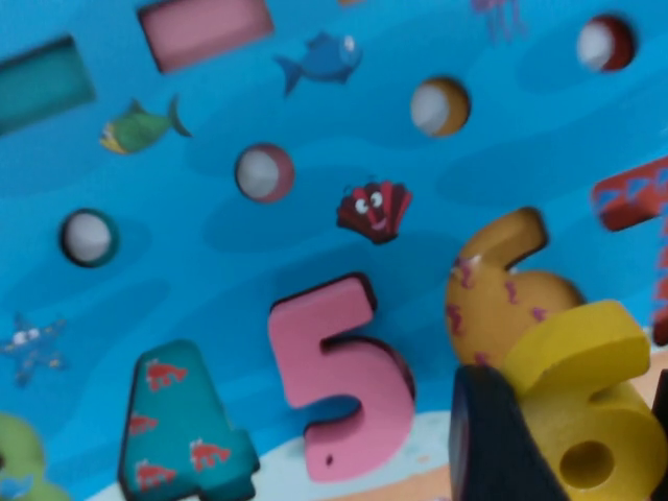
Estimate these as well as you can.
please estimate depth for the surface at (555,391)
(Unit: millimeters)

103 mm.

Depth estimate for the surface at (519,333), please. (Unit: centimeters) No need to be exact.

14 cm.

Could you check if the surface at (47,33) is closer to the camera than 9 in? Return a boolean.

True

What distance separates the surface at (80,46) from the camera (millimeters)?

132 mm.

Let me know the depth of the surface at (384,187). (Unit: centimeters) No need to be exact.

13 cm.

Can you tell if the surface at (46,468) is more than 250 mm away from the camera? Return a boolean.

False

